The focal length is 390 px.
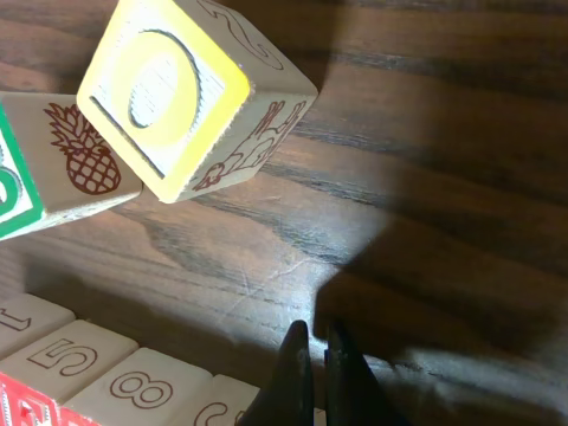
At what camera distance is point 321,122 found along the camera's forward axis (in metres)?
0.09

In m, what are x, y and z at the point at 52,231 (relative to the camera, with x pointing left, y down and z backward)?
(0.082, 0.006, -0.140)

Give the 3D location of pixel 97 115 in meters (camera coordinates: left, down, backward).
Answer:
(0.036, -0.019, -0.076)

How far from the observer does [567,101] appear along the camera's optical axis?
6.6 centimetres

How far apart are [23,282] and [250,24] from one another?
5.38 inches

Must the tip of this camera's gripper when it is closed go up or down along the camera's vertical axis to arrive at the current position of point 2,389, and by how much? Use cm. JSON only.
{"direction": "down", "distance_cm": 1.8}

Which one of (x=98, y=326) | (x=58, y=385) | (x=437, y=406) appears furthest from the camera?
(x=98, y=326)

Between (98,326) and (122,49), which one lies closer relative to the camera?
(122,49)

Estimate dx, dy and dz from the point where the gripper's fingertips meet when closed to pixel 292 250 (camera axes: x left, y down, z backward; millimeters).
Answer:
(3, -25, -4)

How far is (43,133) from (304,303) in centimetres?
7.6

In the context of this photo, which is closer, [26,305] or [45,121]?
[45,121]

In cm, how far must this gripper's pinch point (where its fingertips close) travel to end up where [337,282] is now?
1.9

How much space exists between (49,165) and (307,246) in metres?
0.06

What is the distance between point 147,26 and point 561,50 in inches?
2.86

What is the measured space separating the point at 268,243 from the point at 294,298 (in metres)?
0.02

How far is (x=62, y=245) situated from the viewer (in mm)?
139

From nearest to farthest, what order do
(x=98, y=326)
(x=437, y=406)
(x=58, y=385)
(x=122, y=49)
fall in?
(x=122, y=49) < (x=437, y=406) < (x=58, y=385) < (x=98, y=326)

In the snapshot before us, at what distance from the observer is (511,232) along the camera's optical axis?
75mm

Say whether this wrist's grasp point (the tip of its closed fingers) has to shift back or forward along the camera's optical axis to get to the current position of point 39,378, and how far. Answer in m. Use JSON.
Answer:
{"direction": "forward", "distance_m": 0.021}

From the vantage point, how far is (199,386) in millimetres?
116

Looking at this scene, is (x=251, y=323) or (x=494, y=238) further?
(x=251, y=323)

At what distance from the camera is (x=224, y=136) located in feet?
0.22

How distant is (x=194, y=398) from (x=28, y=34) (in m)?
0.12

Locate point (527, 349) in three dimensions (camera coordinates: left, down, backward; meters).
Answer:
(-0.053, 0.030, -0.079)

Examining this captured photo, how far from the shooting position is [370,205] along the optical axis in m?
0.09

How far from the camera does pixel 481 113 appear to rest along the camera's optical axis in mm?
73

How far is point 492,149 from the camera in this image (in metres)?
0.07
